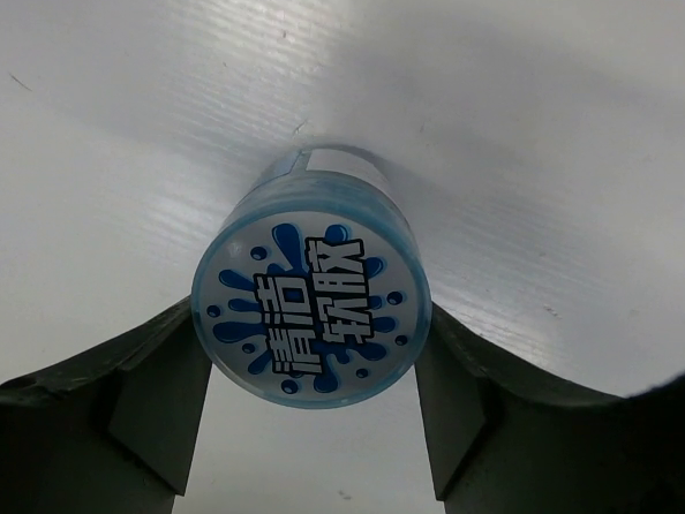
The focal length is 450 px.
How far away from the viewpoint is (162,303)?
0.222m

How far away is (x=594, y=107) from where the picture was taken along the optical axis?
0.590ft

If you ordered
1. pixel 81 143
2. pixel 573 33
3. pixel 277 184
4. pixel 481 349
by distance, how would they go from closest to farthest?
pixel 481 349, pixel 277 184, pixel 573 33, pixel 81 143

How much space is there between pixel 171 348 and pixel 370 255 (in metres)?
0.053

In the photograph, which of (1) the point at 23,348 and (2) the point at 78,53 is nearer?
(2) the point at 78,53

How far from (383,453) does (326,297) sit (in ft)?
0.553

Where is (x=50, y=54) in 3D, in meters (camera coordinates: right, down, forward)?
(-0.119, -0.082, 0.179)

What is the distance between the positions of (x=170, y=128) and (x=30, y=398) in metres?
0.151

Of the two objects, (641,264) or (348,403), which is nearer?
(348,403)

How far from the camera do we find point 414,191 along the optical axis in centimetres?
19.6

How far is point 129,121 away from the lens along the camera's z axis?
0.617 feet

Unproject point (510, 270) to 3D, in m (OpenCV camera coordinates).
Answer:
(0.077, 0.006, 0.208)

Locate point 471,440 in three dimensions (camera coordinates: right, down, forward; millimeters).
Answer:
(24, 34, 85)

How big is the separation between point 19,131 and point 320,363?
0.561ft

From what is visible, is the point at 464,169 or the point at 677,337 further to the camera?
the point at 677,337

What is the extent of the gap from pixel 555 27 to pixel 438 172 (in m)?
0.068

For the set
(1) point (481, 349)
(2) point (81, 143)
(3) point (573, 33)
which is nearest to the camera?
(1) point (481, 349)

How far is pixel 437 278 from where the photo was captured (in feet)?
0.692

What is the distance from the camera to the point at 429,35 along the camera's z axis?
0.172 meters

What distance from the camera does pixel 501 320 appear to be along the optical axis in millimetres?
218

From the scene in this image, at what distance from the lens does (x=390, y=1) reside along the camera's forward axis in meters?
0.168

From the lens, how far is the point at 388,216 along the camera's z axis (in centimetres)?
12.1

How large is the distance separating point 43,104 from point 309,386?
0.542 ft
